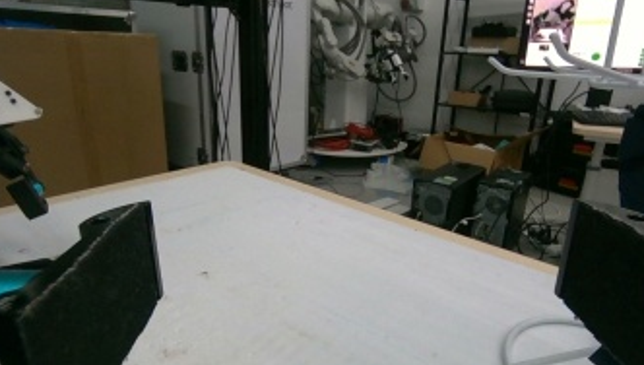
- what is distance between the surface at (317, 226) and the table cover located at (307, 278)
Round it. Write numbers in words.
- thirteen centimetres
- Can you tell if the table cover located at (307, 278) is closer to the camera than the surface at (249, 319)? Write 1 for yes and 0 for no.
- 0
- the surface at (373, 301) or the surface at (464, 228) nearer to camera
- the surface at (373, 301)
